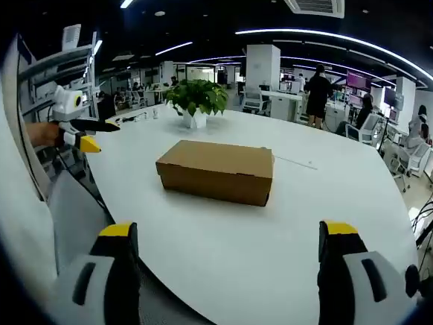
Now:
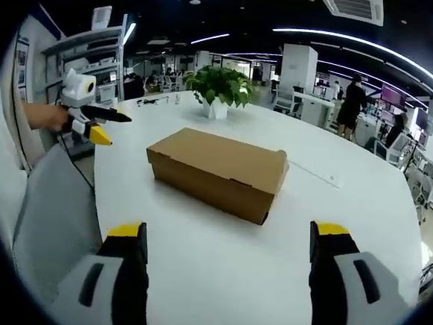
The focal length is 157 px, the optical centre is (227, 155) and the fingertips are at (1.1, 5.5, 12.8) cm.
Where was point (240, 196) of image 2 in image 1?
[243, 185]
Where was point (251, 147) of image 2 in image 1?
[242, 148]
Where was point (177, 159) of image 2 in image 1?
[186, 166]
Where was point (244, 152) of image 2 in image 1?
[238, 152]
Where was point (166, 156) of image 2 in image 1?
[176, 165]
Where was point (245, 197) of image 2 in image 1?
[248, 185]
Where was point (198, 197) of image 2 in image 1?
[206, 195]
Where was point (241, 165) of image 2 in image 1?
[239, 162]
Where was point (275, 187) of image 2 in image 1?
[271, 173]
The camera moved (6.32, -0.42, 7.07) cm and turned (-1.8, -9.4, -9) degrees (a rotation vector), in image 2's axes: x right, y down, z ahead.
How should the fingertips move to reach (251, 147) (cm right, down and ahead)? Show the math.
In image 1: (242, 148)
Lens distortion: small
With the camera's turn undone = (242, 148) rotated by (1.8, 9.4, 9) degrees = (270, 147)
Disparity in x = 270 - 251 = 19 px
Pixels from centre = 270 - 227 = 43 px
Depth = (focal length * move right - pixels from centre * move ahead) / disparity = (157 * 6.32 - 43 * 7.07) / 19 = (992.24 - 304.01) / 19 = 688.23 / 19 = 36.2 cm
Right of the camera = (x - centre x) * depth / focal length = (251 - 227) * 36.2 / 157 = 5.5 cm
Down from the camera = (y - centre y) * depth / focal length = (147 - 155) * 36.2 / 157 = -1.8 cm
From the fingertips = (right, down, depth) - fingertips = (5.5, -1.8, 36.2) - (1.1, 5.5, 12.8) = (4.4, -7.3, 23.4) cm
Is that point where the fingertips would close? no
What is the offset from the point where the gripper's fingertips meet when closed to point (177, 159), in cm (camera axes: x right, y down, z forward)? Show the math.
In image 1: (186, 166)
Lens distortion: small
With the camera's turn undone = (186, 166) rotated by (1.8, 9.4, 9) degrees = (212, 156)
Disparity in x = 212 - 177 = 35 px
Pixels from centre = 212 - 227 = -15 px
Depth = (focal length * move right - pixels from centre * move ahead) / disparity = (157 * 6.32 - (-15) * 7.07) / 35 = (992.24 - (-106.05)) / 35 = 1098.29 / 35 = 31.4 cm
Right of the camera ~ -10.4 cm
Down from the camera ~ 0.8 cm
From the fingertips = (right, down, depth) - fingertips = (-10.4, 0.8, 31.4) - (1.1, 5.5, 12.8) = (-11.5, -4.7, 18.6) cm
Is that point where the fingertips would close? no
